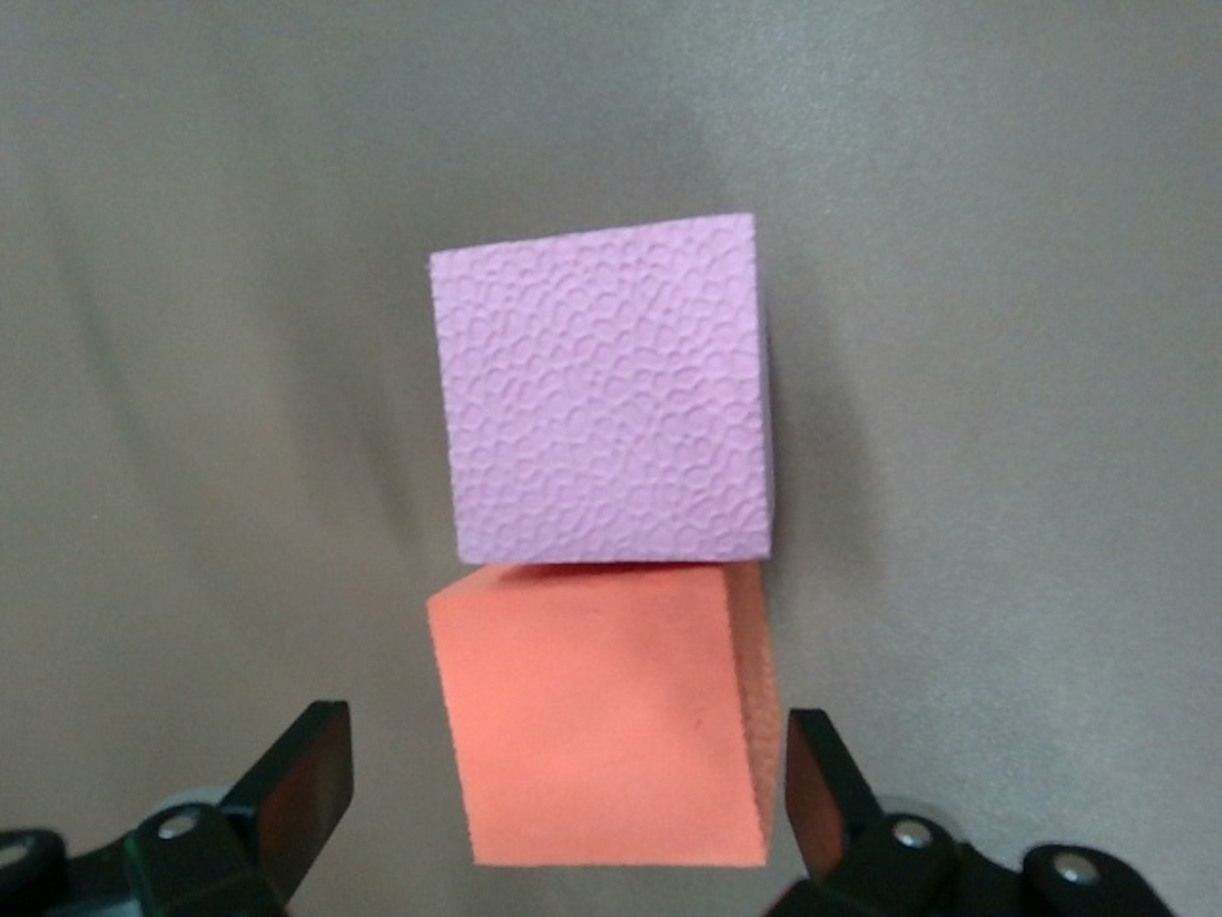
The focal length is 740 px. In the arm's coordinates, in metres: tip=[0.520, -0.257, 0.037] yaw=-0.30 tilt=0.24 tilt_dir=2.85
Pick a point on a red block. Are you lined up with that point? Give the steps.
Red block: at (602, 717)
Going straight down, the gripper lands at: (570, 746)
Offset right in the picture ≈ 0.011 m
Offset up in the picture ≈ 0.014 m
Picture right, in the arm's axes = (cos(yaw), sin(yaw)) = (cos(-0.30), sin(-0.30)) = (0.955, -0.296)
Picture up, in the arm's axes = (-sin(yaw), cos(yaw)) = (0.296, 0.955)
Move = offset right × picture right + offset up × picture up = 0.011 × (0.955, -0.296) + 0.014 × (0.296, 0.955) = (0.015, 0.010) m
Target = tip + move = (0.520, -0.257) + (0.015, 0.010) = (0.535, -0.247) m
Length of the move = √(0.015² + 0.010²) = 0.018 m
Lined up (within 0.02 m)? 0.018 < 0.02, so yes
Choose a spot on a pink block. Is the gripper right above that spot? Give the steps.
Pink block: at (608, 390)
Going straight down, the gripper lands at: (570, 746)
Offset right in the picture ≈ 0.015 m
Offset up in the picture ≈ 0.078 m
Picture right, in the arm's axes = (cos(yaw), sin(yaw)) = (cos(-0.30), sin(-0.30)) = (0.955, -0.296)
Picture up, in the arm's axes = (-sin(yaw), cos(yaw)) = (0.296, 0.955)
Move = offset right × picture right + offset up × picture up = 0.015 × (0.955, -0.296) + 0.078 × (0.296, 0.955) = (0.037, 0.070) m
Target = tip + move = (0.520, -0.257) + (0.037, 0.070) = (0.557, -0.187) m
Length of the move = √(0.037² + 0.070²) = 0.079 m
Lined up (within 0.02 m)? 0.079 ≥ 0.02, so no
